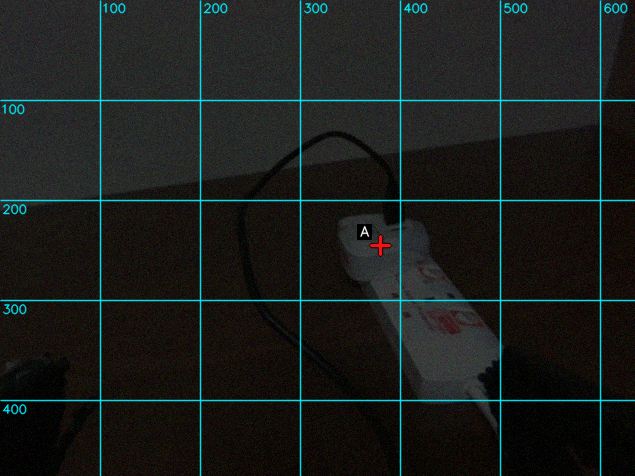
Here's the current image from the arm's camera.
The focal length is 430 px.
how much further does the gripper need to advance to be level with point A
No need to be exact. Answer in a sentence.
Projected onto the approach axis, the distance from the fingertips to point A comes to 23 centimeters.

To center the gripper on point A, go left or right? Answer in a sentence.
Point A lies to the gripper's right.

